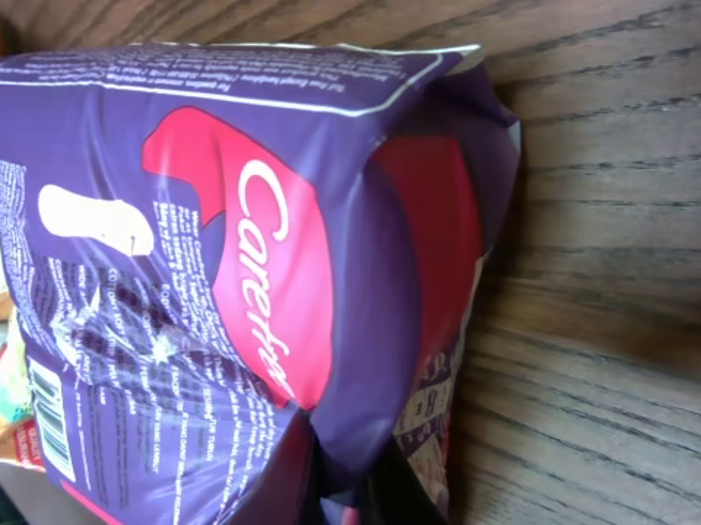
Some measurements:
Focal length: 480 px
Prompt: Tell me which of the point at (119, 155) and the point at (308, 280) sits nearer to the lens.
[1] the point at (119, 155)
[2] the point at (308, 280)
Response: 2

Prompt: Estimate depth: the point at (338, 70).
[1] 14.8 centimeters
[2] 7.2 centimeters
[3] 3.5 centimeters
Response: 2

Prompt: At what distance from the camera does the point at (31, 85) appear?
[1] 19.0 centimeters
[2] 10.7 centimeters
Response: 2

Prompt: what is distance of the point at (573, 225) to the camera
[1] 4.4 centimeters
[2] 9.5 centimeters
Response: 2

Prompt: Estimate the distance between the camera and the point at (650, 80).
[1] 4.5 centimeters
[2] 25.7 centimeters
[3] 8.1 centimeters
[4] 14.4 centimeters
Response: 3

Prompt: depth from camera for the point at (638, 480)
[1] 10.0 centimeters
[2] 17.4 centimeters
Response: 1

